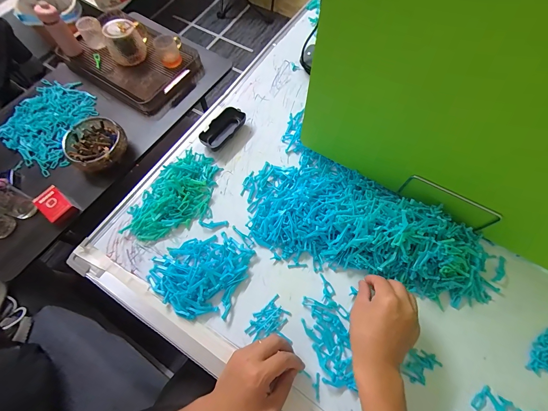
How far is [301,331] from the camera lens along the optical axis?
432 mm

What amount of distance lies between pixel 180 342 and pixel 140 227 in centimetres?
20.9

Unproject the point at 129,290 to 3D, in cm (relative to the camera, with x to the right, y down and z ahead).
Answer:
(-23.9, 14.2, 45.2)

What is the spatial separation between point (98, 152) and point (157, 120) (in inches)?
6.69

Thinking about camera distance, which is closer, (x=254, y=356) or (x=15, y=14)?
(x=254, y=356)

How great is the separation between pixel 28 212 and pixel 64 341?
0.322 meters

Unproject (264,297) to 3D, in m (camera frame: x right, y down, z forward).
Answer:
(-0.016, 0.152, 0.452)

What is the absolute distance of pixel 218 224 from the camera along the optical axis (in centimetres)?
50.8

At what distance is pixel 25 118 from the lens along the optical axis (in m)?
0.752

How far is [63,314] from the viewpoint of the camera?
637 mm

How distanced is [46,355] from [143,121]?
57.8 centimetres

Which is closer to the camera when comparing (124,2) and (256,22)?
(124,2)

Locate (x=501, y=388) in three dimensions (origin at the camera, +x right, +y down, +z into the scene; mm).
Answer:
(331, 267, 397)

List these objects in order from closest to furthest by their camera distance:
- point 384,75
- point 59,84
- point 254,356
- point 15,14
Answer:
point 254,356 → point 384,75 → point 59,84 → point 15,14

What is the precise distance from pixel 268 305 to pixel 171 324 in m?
0.159

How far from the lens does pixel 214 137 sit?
580 millimetres

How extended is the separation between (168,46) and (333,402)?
0.886 meters

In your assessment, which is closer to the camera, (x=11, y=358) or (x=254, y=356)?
(x=254, y=356)

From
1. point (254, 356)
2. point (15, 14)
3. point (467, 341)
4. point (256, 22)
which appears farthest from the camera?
point (256, 22)

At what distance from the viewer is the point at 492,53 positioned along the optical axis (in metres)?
0.501

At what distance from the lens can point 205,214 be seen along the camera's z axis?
513 mm

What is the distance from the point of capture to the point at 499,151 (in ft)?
1.671

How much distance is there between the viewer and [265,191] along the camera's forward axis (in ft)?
1.738
